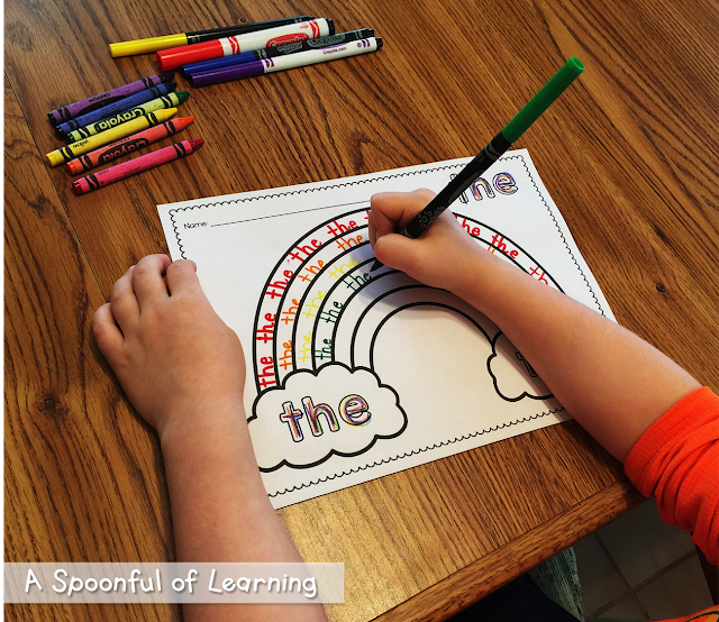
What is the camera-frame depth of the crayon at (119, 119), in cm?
60.5
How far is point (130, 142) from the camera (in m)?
0.592
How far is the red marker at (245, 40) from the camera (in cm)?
66.5
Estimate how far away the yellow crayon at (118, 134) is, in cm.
58.9
